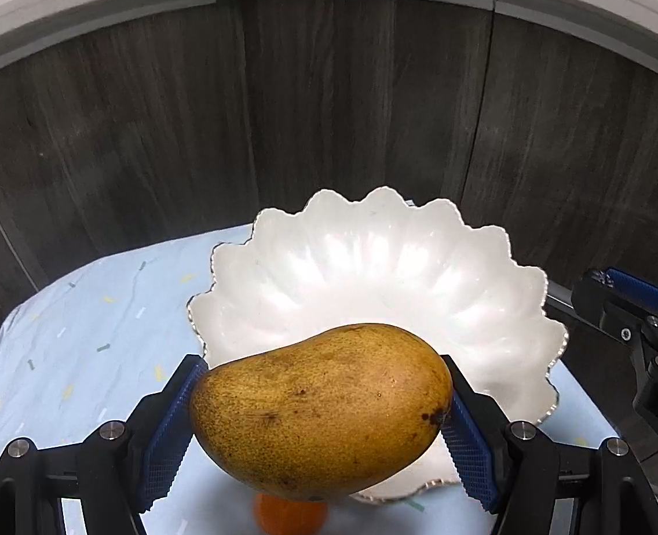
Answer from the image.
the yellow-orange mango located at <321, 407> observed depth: 81 millimetres
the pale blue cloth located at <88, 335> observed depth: 290 millimetres
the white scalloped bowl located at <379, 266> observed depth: 352 millimetres
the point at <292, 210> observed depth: 661 millimetres
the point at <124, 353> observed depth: 281 millimetres
